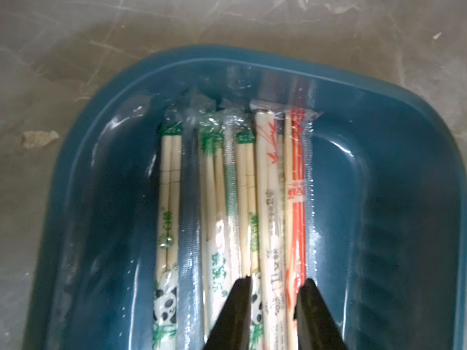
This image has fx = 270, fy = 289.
How far is the dark teal plastic tray at pixel 389,245 from the end of the gripper fingers, in centimetres? -> It measures 9.1 cm.
